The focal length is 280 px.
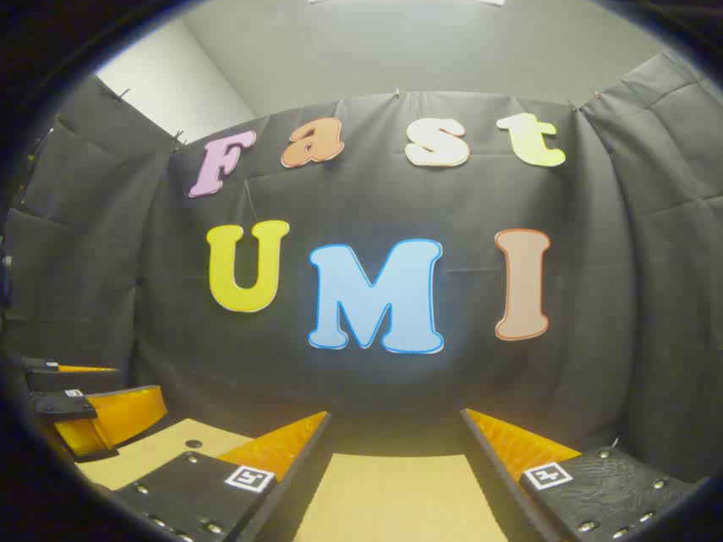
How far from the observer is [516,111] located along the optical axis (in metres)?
0.70

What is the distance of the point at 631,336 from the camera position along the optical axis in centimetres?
40.9

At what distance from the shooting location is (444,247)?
64.7 centimetres

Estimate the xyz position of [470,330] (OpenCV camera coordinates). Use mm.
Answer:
(259, 160, 595)

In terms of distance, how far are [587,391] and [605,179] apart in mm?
714

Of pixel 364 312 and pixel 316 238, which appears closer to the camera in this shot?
pixel 364 312

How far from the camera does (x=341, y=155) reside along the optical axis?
774 millimetres

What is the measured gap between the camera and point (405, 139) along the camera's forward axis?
0.74 metres

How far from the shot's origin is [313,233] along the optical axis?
2.385ft

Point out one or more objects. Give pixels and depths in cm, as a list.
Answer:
- desk [391, 494]: 38.5 cm

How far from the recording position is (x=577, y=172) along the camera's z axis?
581 millimetres

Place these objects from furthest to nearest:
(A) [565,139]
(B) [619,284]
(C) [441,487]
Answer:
1. (A) [565,139]
2. (B) [619,284]
3. (C) [441,487]

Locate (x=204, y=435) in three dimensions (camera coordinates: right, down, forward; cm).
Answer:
(-49.9, 52.8, 56.2)

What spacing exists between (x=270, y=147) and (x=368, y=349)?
2.702 feet

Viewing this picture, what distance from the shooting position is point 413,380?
0.60 metres

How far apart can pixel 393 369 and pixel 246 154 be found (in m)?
0.94

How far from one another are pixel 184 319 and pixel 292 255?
45.6 cm

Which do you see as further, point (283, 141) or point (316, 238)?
point (283, 141)
